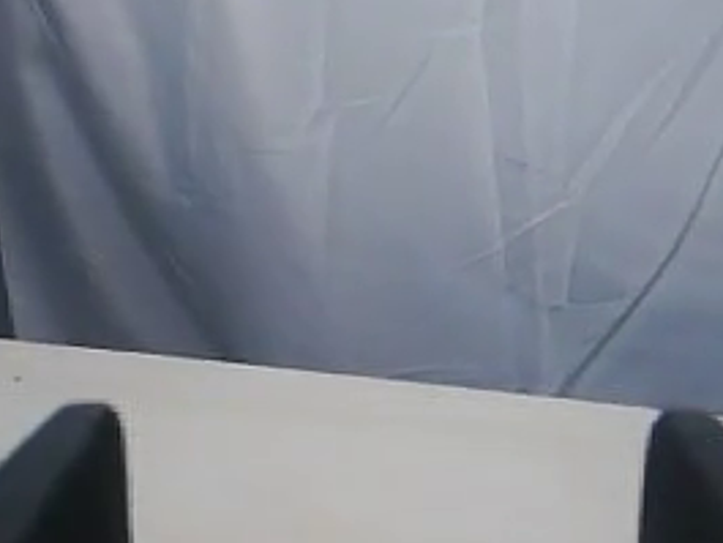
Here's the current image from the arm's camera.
Between the surface at (x=312, y=427) and the surface at (x=233, y=83), the one that lies farther from the camera is the surface at (x=233, y=83).
Of the surface at (x=530, y=364) and the surface at (x=699, y=462), the one in front from the camera's view is the surface at (x=699, y=462).
The depth at the surface at (x=492, y=9) is 0.769 m.
The estimated depth of the surface at (x=227, y=323) from the camera is 0.883 m.
The depth of the surface at (x=489, y=12) is 0.770 m.
A straight line from the surface at (x=489, y=12) to the surface at (x=233, y=83) would be 0.163 m long.
